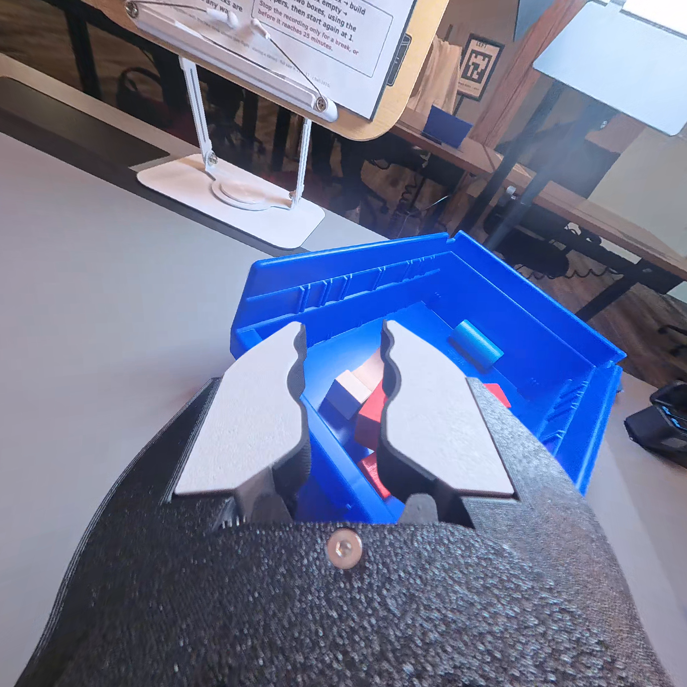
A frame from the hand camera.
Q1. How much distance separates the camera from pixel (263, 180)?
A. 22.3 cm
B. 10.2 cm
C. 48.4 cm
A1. C. 48.4 cm

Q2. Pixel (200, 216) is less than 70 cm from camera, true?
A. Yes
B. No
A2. A. Yes

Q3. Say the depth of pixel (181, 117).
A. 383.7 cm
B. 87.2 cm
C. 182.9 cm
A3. C. 182.9 cm

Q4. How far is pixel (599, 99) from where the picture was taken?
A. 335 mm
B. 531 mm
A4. A. 335 mm

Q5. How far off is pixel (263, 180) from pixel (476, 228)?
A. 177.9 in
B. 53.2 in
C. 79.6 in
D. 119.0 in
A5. C. 79.6 in

